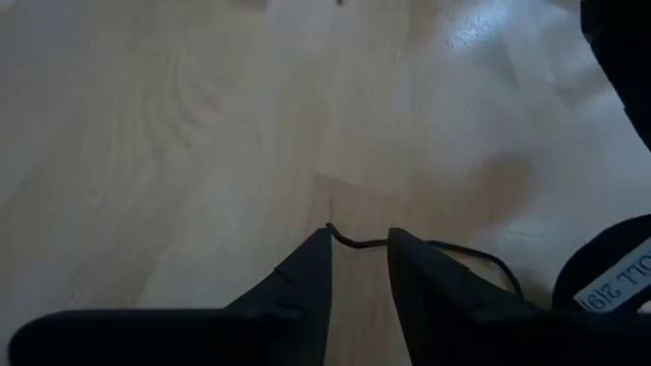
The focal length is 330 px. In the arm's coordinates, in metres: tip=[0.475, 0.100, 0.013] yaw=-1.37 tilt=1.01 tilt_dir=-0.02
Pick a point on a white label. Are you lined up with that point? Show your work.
White label: pixel (615, 280)
Where the gripper would land, going straight down: (348, 254)
Gap right in the image ~ 0.078 m
Gap up in the image ~ -0.012 m
Image right, in the arm's axes = (cos(yaw), sin(yaw)) = (cos(-1.37), sin(-1.37)) = (0.199, -0.980)
Image up, in the arm's axes = (-sin(yaw), cos(yaw)) = (0.980, 0.199)
Move = gap right * image right + gap up * image up = 0.078 * (0.199, -0.980) + (-0.012) * (0.980, 0.199) = (0.004, -0.079) m
New position = tip + move = (0.475, 0.100) + (0.004, -0.079) = (0.479, 0.021) m
Distance to move = sqrt(0.004**2 + (-0.079)**2) = 0.079 m
Lined up (within 0.02 m)? 0.079 >= 0.02, so no
